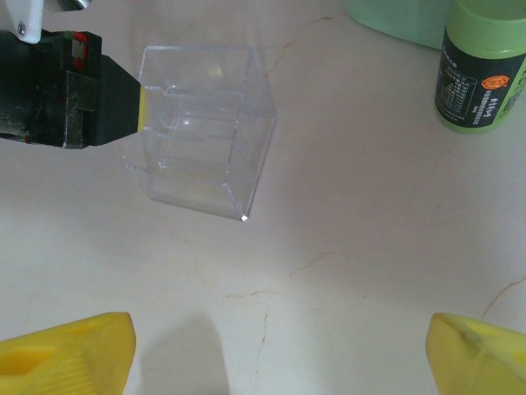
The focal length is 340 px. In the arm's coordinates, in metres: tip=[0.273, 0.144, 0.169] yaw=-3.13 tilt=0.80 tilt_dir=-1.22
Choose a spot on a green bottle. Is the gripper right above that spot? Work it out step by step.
Green bottle: at (487, 61)
Where the gripper would land: (352, 315)
Gap right in the image ≈ 0.083 m
Gap up in the image ≈ 0.123 m
Image right, in the arm's axes = (cos(yaw), sin(yaw)) = (cos(-3.13), sin(-3.13)) = (-1.000, -0.012)
Image up, in the arm's axes = (-sin(yaw), cos(yaw)) = (0.012, -1.000)
Move = gap right * image right + gap up * image up = 0.083 * (-1.000, -0.012) + 0.123 * (0.012, -1.000) = (-0.082, -0.124) m
Target = tip + move = (0.273, 0.144) + (-0.082, -0.124) = (0.191, 0.020) m
Distance to move = sqrt((-0.082)^2 + (-0.124)^2) = 0.149 m
Lined up (within 0.02 m)? 0.149 >= 0.02, so no
